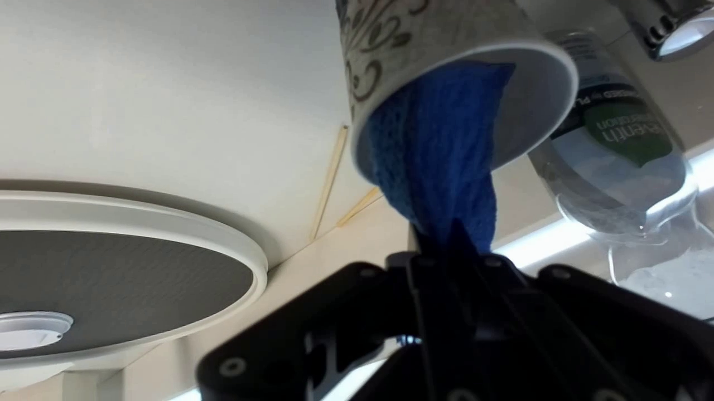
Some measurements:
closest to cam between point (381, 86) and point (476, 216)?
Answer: Point (381, 86).
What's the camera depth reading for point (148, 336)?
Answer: 64.3 cm.
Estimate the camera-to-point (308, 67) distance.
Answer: 26.3 cm.
